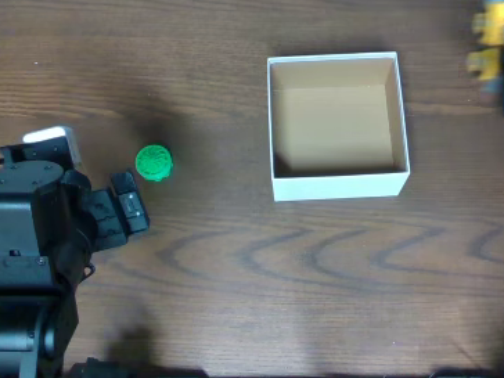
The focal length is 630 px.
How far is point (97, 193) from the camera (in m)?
0.60
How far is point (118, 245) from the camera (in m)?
0.63
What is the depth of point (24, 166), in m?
0.51
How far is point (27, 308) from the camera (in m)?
0.46
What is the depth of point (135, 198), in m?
0.63
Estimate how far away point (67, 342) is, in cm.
48.3
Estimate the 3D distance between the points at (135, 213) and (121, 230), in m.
0.02
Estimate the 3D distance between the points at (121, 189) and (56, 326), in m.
0.19
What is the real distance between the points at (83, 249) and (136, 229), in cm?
8.3
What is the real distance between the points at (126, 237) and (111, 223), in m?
0.02
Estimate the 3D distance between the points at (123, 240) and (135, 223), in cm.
2.3
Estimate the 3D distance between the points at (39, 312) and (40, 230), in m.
0.06
